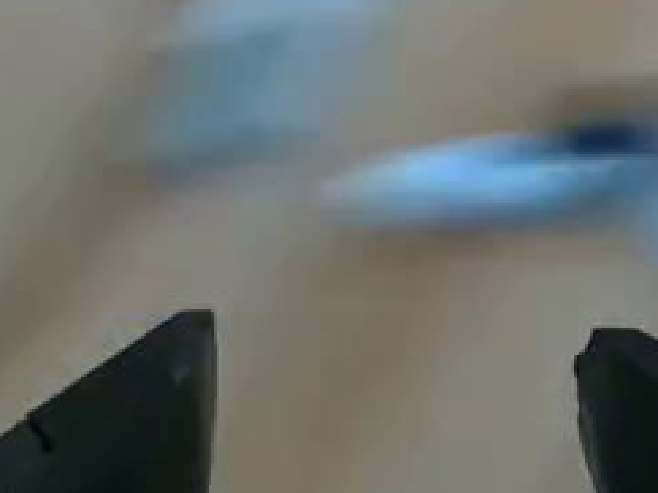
Prompt: Tell me how far into the scene point (364, 277) sits, measured from the camera.
(1) 0.19 m
(2) 0.28 m
Response: (1) 0.19 m

Prompt: Calculate the distance from point (115, 93) to point (426, 247).
(1) 0.07 m
(2) 0.01 m
(3) 0.04 m
(4) 0.02 m
Response: (1) 0.07 m

Prompt: how far apart point (104, 196) and point (307, 459)
(1) 0.07 m
(2) 0.13 m
Response: (1) 0.07 m

Prompt: Depth comparison between point (529, 293) and point (115, 93): which is farther?
(1) point (115, 93)
(2) point (529, 293)
Response: (2) point (529, 293)

Prompt: Say which is nearer to the lens: point (188, 440) or point (307, 459).
(1) point (188, 440)
(2) point (307, 459)
Response: (1) point (188, 440)

Prompt: Please tell me the depth of point (426, 247) as seen from the camera.
(1) 0.19 m
(2) 0.10 m
Response: (1) 0.19 m

Prompt: How far off is point (364, 277) from point (529, 293)?
(1) 0.06 m
(2) 0.04 m
(3) 0.03 m
Response: (2) 0.04 m

Prompt: What's the distance from my viewpoint to point (104, 196)?
(1) 0.06 m
(2) 0.03 m
(3) 0.10 m
(4) 0.17 m
Response: (4) 0.17 m

